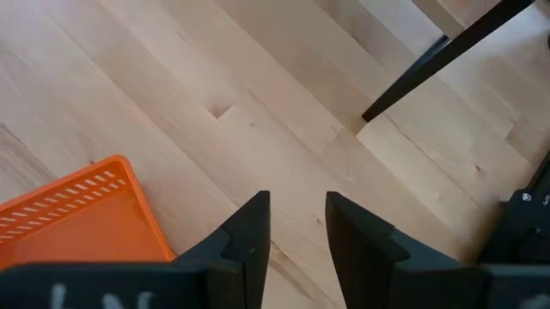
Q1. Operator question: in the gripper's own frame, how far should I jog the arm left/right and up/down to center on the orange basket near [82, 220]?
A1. left by 178 millimetres, down by 83 millimetres

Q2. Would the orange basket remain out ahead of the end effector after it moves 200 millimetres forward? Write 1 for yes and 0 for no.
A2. 0

